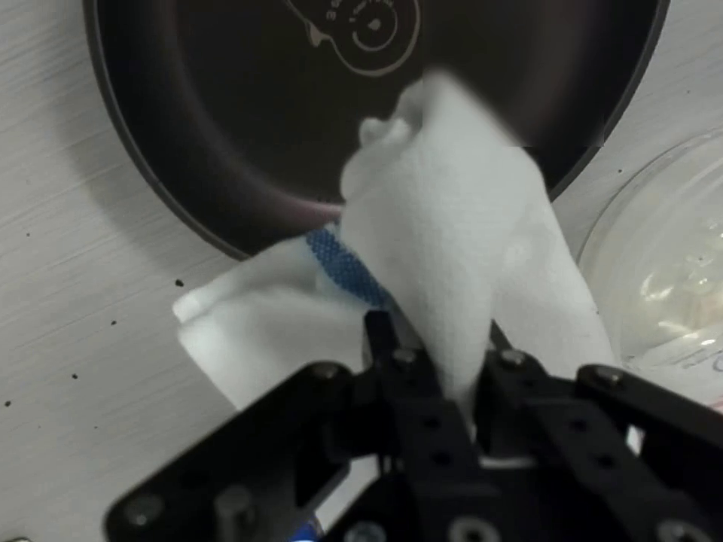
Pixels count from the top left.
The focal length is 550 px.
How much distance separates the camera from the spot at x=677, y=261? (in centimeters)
About 45.8 cm from the camera.
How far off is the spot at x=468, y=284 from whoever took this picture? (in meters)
Approximately 0.143 m.
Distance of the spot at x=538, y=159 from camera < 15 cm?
no
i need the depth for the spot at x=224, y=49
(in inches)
Close to 12.4 in.
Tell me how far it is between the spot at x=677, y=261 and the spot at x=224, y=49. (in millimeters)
379 mm
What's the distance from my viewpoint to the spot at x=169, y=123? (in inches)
Looks like 12.3 in.
